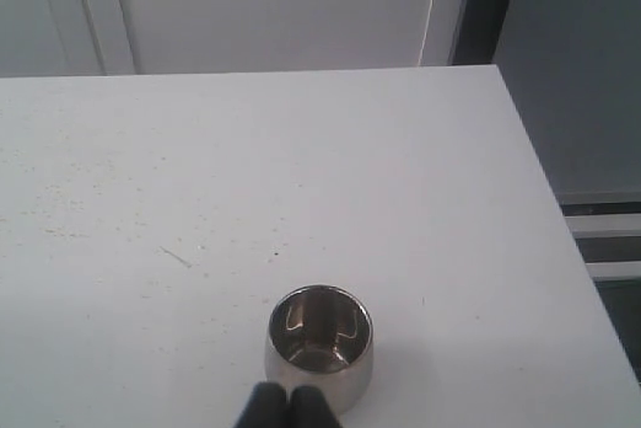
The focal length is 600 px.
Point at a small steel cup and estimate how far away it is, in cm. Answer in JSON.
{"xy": [321, 332], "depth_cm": 43.2}
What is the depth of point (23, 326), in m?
0.479
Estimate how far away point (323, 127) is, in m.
0.627
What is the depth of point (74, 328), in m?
0.477
